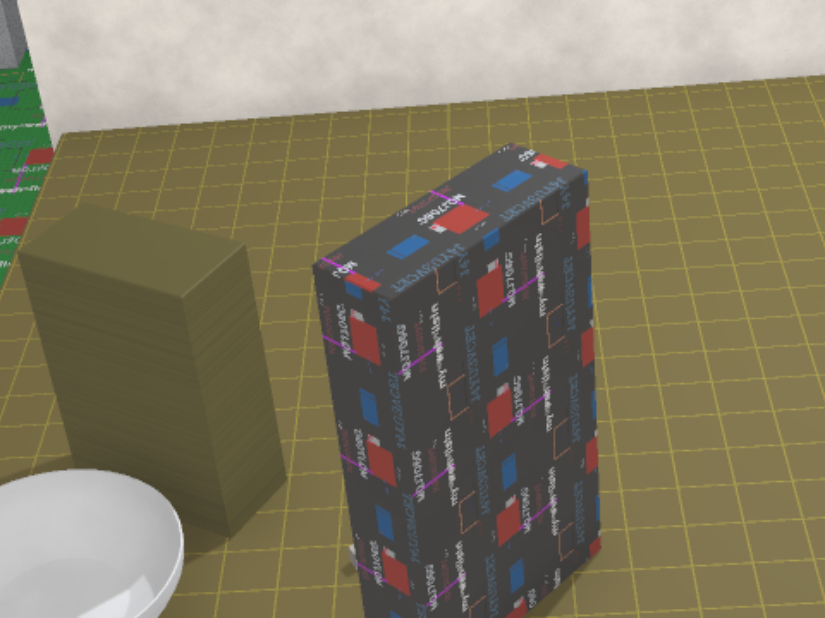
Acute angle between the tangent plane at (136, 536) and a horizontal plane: 33°
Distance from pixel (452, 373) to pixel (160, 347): 21.0 centimetres
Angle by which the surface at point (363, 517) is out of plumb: 0°
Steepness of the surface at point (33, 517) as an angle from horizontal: 42°
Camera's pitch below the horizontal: 34°
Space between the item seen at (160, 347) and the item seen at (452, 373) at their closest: 12.7 centimetres
